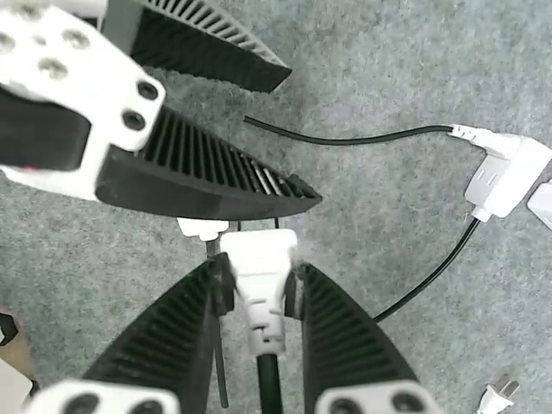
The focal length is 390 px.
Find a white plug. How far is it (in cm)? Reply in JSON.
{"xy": [516, 159], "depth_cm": 23.7}
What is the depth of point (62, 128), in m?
0.083
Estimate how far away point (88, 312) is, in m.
0.249
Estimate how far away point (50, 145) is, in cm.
8.7
